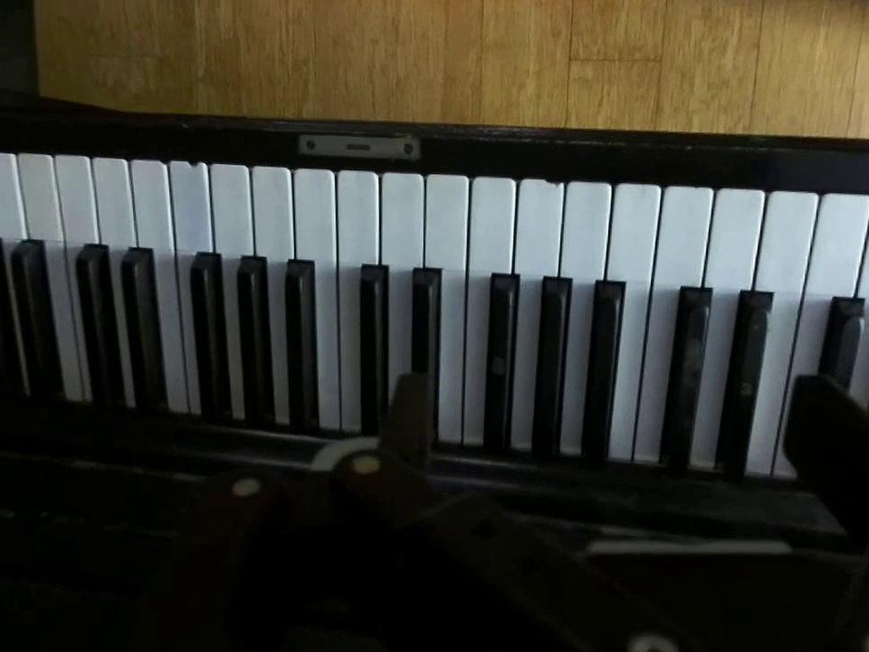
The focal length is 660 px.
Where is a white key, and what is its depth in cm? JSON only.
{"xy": [445, 197], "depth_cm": 33.8}
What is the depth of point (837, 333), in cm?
31.9
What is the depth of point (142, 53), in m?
1.094
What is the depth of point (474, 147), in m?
0.346
